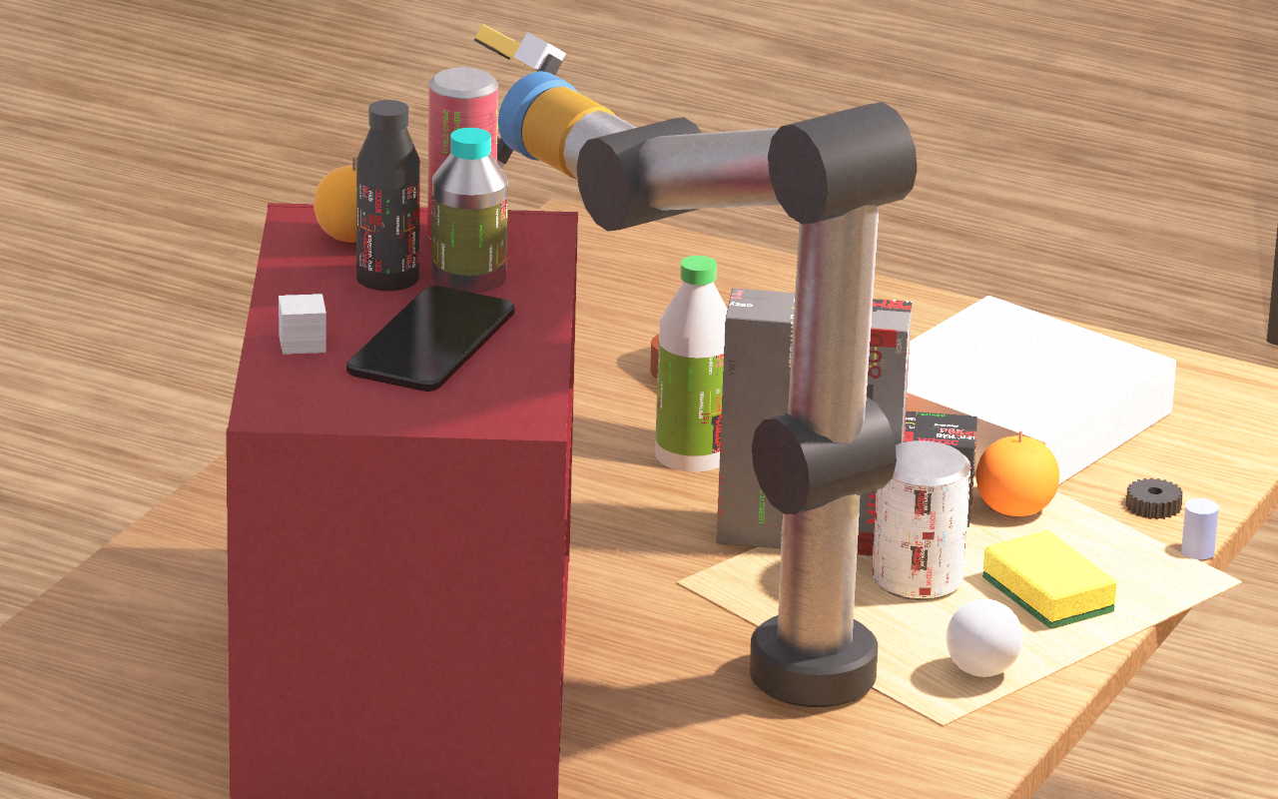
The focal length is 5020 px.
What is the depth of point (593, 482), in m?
4.20
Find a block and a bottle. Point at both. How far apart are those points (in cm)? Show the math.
Block: at (302, 324), depth: about 369.5 cm
Bottle: at (387, 201), depth: about 377.0 cm
Gap in the image plane: about 11.1 cm
Depth gap = 377.0 - 369.5 = 7.5 cm
Distance = sqrt(gap in the image plane^2 + depth gap^2) = sqrt(11.1^2 + 7.5^2) = 13.4 cm
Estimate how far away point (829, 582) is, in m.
3.85
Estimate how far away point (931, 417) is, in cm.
415.6
